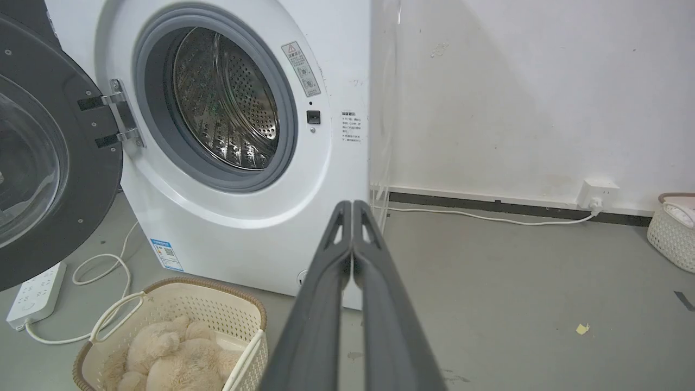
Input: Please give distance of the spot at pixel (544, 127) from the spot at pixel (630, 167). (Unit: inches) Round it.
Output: 12 inches
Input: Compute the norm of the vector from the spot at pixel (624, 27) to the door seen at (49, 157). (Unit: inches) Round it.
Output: 51 inches
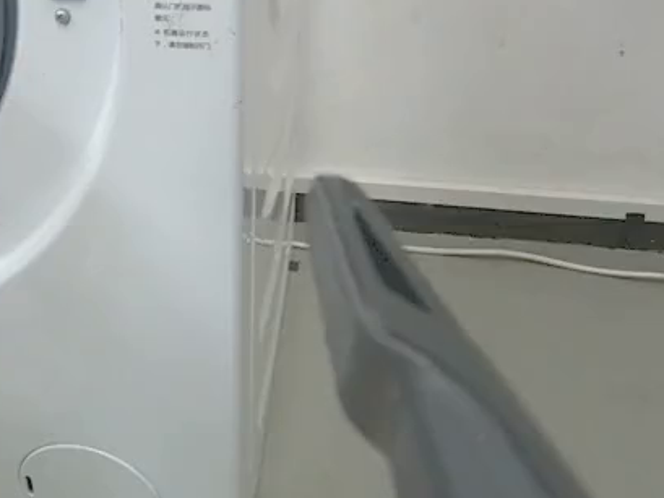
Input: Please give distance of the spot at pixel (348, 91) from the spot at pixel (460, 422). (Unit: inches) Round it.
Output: 35 inches
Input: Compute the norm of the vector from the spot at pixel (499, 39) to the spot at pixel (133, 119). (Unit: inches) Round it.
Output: 24 inches
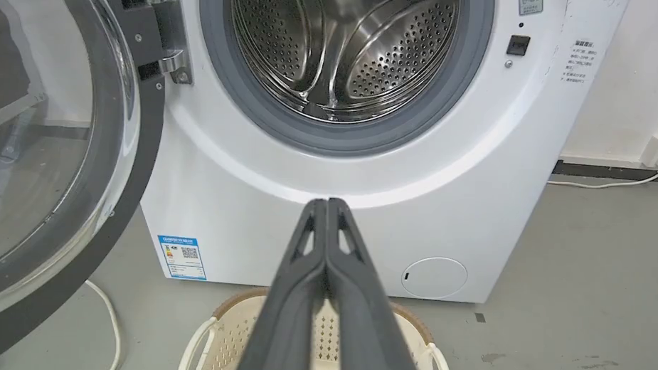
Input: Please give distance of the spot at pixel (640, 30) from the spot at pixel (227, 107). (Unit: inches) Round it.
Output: 40 inches
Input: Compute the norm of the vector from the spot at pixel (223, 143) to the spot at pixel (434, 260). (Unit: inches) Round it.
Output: 15 inches
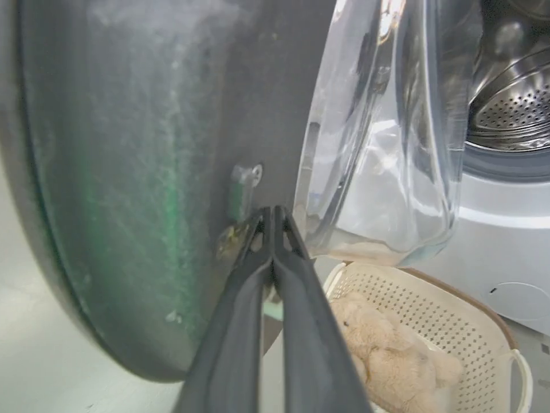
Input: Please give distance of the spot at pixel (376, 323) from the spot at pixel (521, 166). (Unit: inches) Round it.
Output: 13 inches
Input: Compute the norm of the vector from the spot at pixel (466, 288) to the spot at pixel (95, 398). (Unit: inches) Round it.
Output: 29 inches
